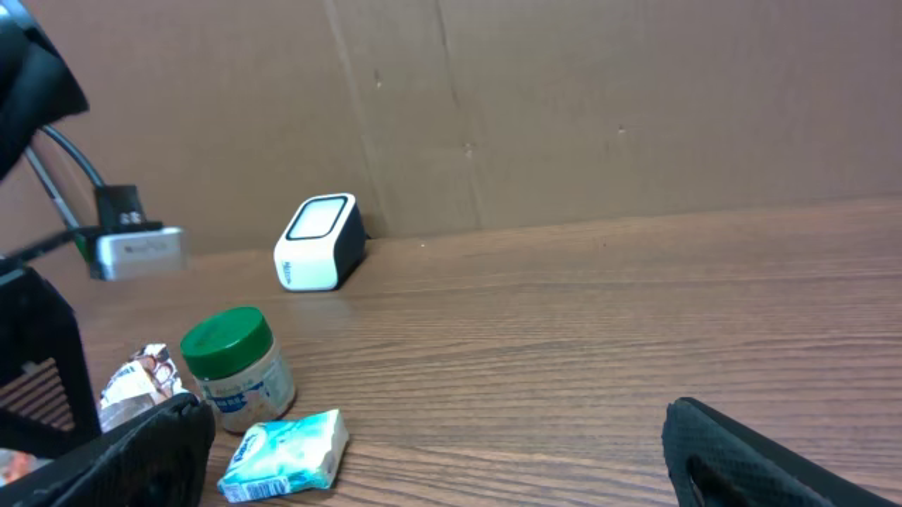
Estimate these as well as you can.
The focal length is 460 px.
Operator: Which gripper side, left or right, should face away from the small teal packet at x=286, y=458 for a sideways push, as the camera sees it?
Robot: Right
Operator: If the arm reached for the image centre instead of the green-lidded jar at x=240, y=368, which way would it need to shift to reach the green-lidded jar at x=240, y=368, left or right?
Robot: Left
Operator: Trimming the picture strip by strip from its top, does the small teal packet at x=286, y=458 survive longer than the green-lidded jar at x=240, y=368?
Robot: Yes
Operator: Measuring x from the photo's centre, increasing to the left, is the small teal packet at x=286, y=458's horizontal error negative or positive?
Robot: Positive
